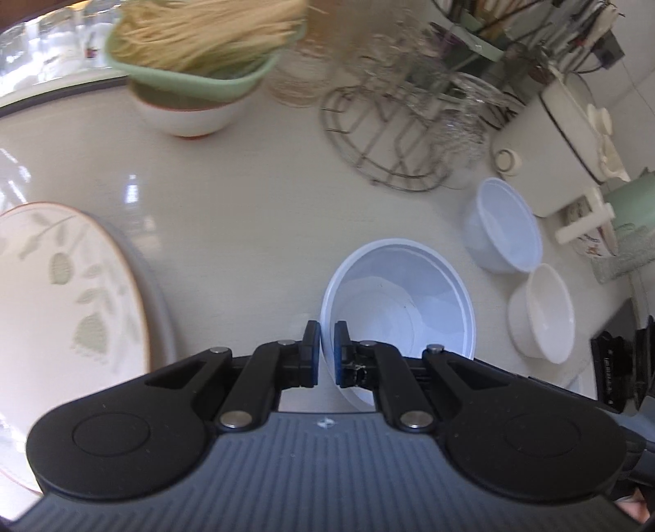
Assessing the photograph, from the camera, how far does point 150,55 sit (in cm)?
15.8

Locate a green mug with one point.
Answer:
[631, 205]

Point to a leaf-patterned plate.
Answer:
(57, 287)

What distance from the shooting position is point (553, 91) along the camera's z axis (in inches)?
11.64

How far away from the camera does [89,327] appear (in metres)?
0.149

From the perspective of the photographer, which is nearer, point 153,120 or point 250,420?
point 250,420

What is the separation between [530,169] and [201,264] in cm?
43.7

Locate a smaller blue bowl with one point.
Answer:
[502,227]

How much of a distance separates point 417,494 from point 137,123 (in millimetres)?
330

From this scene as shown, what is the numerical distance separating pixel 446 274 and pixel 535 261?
0.635ft

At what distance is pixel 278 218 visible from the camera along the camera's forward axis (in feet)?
0.836

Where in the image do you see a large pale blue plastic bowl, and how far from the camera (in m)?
(403, 303), 0.217 m

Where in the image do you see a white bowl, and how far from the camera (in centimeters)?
(543, 313), 32.6 centimeters

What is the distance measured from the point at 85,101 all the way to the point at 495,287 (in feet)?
1.679

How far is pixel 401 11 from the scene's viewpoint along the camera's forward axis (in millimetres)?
265

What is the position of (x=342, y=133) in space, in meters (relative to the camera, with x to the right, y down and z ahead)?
(0.017, -0.135, 0.317)

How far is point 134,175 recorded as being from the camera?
221 millimetres

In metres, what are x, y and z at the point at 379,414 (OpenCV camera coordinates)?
(0.012, 0.036, 0.063)

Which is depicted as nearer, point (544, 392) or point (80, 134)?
point (544, 392)

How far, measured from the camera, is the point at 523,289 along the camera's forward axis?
0.939 ft

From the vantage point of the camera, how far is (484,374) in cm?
7.9

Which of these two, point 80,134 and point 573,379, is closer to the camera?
point 80,134

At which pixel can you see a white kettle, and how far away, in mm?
(553, 135), 309 mm
